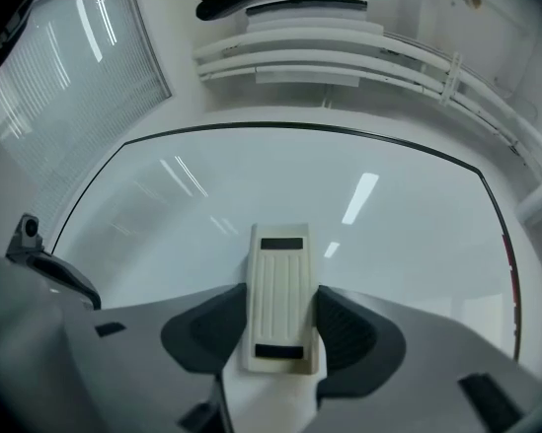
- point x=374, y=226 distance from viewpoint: 14.5 centimeters.
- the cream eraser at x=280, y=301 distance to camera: 9.7 centimeters.
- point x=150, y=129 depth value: 82.6 centimeters.
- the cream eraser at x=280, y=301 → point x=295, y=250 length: 3.8 centimeters.
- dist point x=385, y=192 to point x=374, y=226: 5.8 centimeters.
